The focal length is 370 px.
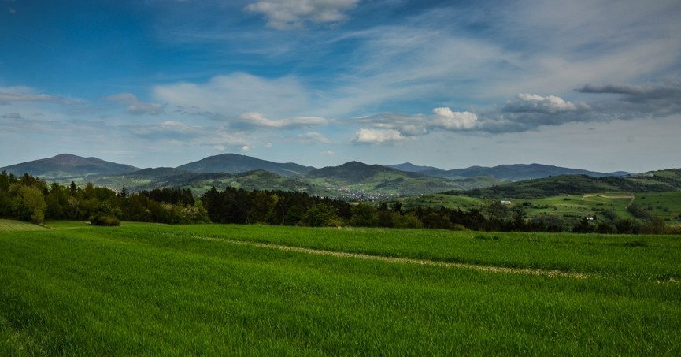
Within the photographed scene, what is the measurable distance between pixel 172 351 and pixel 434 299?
7.91m

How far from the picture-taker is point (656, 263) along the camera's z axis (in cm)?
1862

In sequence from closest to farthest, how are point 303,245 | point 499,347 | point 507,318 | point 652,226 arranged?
point 499,347 < point 507,318 < point 303,245 < point 652,226

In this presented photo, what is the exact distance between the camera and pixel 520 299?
38.5ft

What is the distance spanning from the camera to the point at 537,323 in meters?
9.33

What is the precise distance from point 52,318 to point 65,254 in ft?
51.9

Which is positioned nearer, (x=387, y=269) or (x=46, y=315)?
(x=46, y=315)

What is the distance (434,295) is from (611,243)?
950 inches

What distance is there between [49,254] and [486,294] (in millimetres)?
25348

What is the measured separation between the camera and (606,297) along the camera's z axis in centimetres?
1266

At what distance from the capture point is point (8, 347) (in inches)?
319

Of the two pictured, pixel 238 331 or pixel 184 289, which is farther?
pixel 184 289

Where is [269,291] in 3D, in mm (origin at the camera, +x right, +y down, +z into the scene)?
(-2561, 4089, 13356)

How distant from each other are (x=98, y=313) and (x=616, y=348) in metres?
12.7

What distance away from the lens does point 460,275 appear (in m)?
17.0

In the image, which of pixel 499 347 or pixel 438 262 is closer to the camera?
pixel 499 347

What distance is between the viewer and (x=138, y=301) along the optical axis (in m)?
11.7

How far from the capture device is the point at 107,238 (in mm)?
35944

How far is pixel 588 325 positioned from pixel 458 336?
12.2 ft

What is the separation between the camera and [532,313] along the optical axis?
33.7ft

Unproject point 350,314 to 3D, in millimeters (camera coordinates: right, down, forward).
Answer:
(279, 3688, 10018)

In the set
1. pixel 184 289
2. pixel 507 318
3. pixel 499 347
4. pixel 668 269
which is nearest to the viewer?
pixel 499 347

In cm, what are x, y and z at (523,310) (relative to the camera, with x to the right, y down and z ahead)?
(522, 379, 1054)
